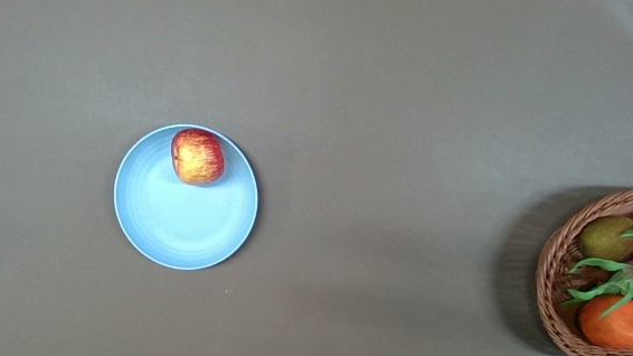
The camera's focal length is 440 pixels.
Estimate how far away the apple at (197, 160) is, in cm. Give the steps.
Actual size ≈ 7.1 cm
Edge pixels: (197, 128), (197, 184)
Size in the image = 184 - 128 = 56 px
Distance = focal length × actual size / size in the image = 440 × 7.1 / 56 = 55.8 cm
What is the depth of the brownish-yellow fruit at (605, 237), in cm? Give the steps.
Actual size ≈ 5.4 cm
Edge pixels: (605, 217), (605, 259)
Size in the image = 259 - 217 = 42 px
Distance = focal length × actual size / size in the image = 440 × 5.4 / 42 = 56.6 cm
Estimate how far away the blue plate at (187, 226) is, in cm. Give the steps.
Actual size ≈ 19.8 cm
Edge pixels: (114, 197), (257, 197)
Size in the image = 257 - 114 = 143 px
Distance = focal length × actual size / size in the image = 440 × 19.8 / 143 = 60.9 cm
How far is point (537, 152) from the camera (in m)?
0.60
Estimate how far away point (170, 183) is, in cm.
61.4
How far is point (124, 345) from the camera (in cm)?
65.4
